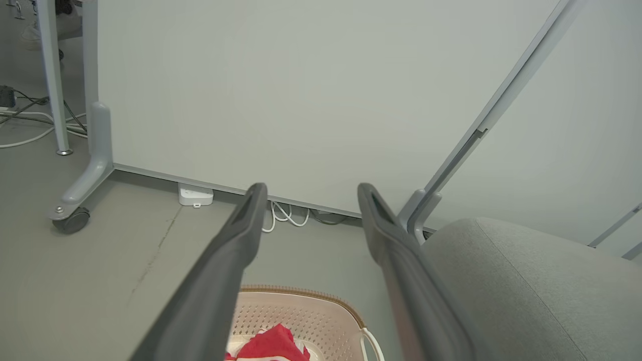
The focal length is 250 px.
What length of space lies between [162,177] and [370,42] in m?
0.66

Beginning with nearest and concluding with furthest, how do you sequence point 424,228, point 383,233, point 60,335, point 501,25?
point 383,233 < point 60,335 < point 501,25 < point 424,228

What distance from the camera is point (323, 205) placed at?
2.723ft

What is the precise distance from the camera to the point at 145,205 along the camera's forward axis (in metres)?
0.67

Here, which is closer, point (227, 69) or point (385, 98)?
point (227, 69)

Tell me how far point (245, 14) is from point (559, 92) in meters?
0.89

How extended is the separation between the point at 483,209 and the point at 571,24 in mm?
642

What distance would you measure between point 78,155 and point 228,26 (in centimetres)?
63.9

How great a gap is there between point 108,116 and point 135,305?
436mm

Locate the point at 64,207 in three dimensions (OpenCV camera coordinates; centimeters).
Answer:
(-55.7, 7.4, 50.7)

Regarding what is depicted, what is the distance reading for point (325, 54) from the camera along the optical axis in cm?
56.1

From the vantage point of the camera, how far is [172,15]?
480 millimetres

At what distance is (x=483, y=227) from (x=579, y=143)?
61.8 cm

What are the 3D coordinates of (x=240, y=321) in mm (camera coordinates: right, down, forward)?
(-152, 283, 462)

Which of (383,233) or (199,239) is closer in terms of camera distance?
(383,233)

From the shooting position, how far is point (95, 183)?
584mm

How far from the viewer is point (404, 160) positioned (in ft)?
2.51

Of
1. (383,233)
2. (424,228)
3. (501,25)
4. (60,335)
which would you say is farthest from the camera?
(424,228)

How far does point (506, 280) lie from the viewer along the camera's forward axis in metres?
0.45

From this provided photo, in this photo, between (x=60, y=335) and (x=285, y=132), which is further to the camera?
(x=285, y=132)

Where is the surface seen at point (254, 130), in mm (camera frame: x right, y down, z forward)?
(-172, -113, 643)

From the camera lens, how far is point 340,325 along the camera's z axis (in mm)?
476

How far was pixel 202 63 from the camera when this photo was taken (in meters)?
0.54
